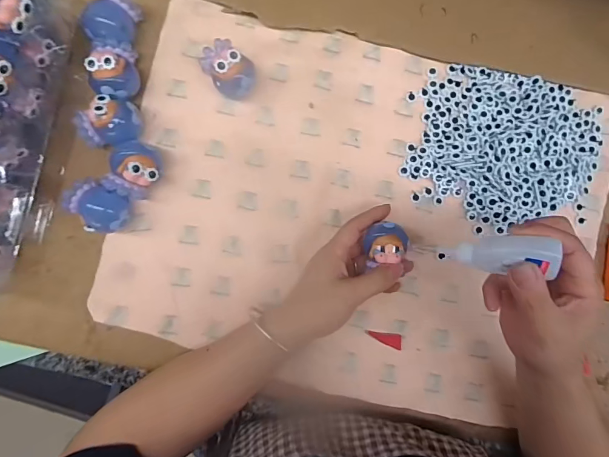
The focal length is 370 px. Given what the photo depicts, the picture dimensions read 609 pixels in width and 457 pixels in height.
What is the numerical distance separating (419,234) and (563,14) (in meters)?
0.277

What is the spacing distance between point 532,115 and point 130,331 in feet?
1.479

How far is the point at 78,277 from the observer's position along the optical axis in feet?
1.184

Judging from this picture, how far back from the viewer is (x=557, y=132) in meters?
0.368

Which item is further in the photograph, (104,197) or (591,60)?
(591,60)

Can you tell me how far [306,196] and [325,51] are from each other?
147 mm

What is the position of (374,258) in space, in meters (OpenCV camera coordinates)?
(0.062, 0.026, 0.318)

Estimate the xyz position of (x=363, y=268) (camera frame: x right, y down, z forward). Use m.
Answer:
(0.051, 0.034, 0.316)

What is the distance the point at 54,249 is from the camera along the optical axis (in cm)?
36.3

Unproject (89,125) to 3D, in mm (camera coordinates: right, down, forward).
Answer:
(-187, -90, 340)

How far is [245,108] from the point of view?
378mm

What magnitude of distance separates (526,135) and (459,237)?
0.126m

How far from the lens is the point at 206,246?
0.368 metres

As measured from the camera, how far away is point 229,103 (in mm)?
377

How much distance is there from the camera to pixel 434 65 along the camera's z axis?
14.83 inches

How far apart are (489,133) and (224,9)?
0.294 m

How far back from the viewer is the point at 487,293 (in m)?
0.268

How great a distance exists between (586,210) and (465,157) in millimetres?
146

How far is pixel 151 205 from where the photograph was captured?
0.368 meters
